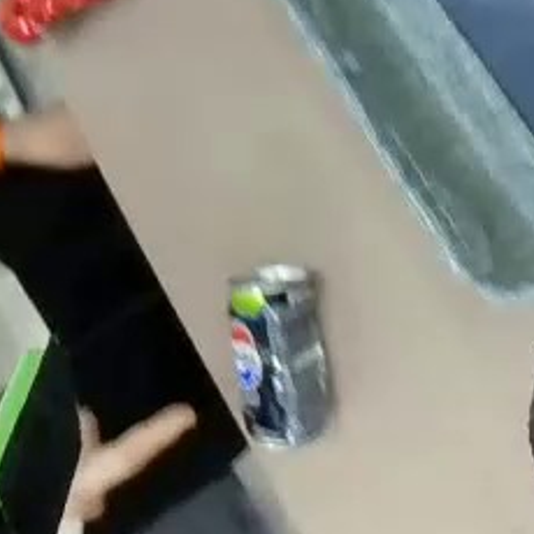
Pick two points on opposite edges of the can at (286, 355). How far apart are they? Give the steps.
Physical size ≈ 5.6 cm
Opposite edges: (236, 362), (323, 350)
Apparent size = sqrt((323 - 236)^2 + (362 - 350)^2) = 88 px
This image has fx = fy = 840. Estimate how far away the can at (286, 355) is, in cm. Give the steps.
Distance = focal length * physical size / apparent size = 840 * 5.6 / 88 = 53.5 cm
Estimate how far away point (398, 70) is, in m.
0.434
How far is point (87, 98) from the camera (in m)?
0.652
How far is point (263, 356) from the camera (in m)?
0.508
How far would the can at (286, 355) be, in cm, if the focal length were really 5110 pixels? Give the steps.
Distance = focal length * physical size / apparent size = 5110 * 5.6 / 88 = 325.2 cm
